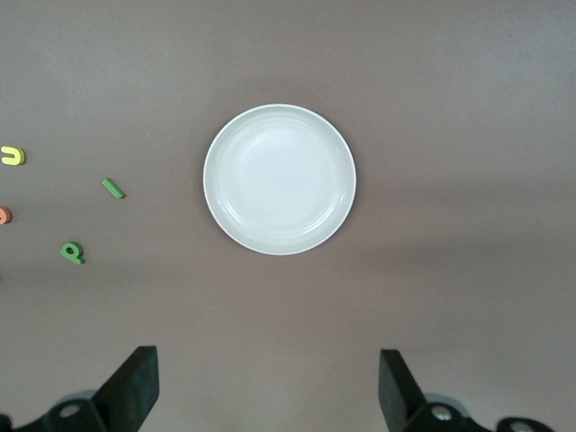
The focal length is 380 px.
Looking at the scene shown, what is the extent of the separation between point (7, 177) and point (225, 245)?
12.30 inches

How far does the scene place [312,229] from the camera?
1.709 ft

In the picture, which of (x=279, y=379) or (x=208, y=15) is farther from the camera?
(x=279, y=379)

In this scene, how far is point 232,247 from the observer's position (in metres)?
0.542

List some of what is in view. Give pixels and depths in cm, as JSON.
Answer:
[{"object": "empty beige plate", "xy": [280, 179], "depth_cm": 51.2}]

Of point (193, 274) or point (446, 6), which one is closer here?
point (446, 6)

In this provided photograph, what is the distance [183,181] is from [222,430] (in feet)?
1.367

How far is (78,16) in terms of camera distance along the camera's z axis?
470mm

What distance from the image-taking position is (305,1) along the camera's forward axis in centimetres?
45.9

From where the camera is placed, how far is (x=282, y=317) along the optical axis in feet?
1.855

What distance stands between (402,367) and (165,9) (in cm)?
49.3

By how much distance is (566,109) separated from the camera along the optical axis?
1.581 feet

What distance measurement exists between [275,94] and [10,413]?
66.8 centimetres

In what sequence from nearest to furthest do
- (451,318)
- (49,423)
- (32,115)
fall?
(49,423), (32,115), (451,318)

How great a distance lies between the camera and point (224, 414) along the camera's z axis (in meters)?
0.612

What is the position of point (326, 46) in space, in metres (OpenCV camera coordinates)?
(0.049, -0.212, 0.471)

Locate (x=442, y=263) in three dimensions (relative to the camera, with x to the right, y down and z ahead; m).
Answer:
(0.223, 0.069, 0.536)

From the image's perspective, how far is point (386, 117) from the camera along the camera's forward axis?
490 millimetres
